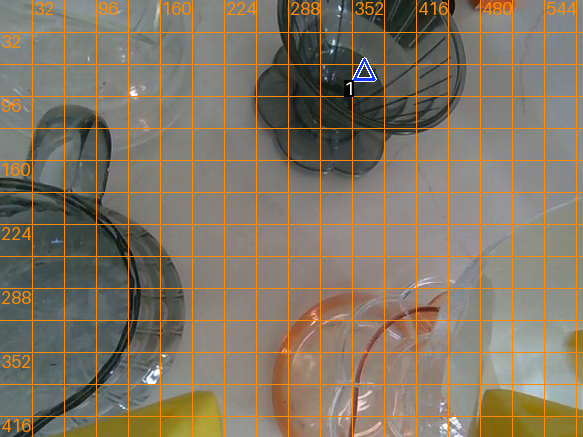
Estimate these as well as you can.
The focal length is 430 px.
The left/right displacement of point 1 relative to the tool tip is 1 centimeter right.
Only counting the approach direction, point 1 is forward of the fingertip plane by 22 centimeters.
